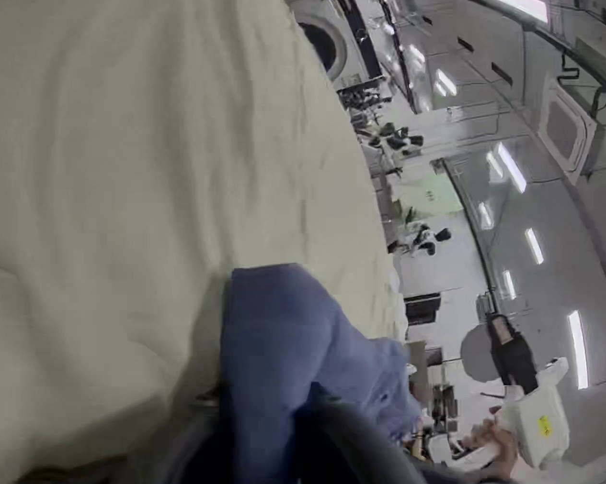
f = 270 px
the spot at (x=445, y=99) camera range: 252.0 in
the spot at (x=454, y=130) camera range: 240.3 in
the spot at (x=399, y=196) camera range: 215.1 in
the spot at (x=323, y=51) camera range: 49.4 in
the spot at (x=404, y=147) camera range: 169.4 in
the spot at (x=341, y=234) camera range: 13.2 in
